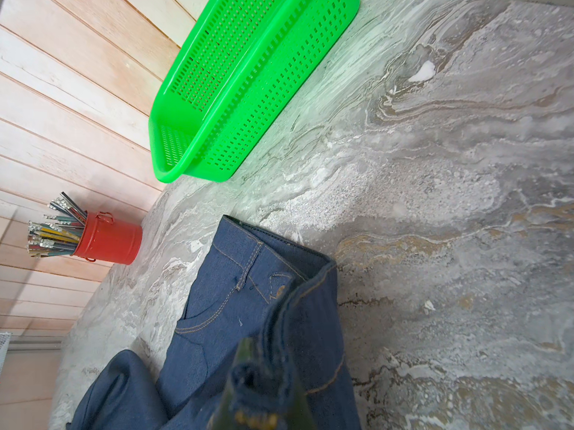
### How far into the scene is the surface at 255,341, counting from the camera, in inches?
Depth: 3.5 in.

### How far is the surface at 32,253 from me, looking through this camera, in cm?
41.1 cm, roughly.

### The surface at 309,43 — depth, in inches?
The camera is 11.8 in from the surface at 309,43.

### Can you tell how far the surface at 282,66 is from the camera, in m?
Around 0.298 m.

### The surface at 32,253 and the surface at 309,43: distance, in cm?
Just about 56.5 cm.

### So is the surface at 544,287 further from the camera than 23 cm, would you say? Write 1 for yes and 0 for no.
0

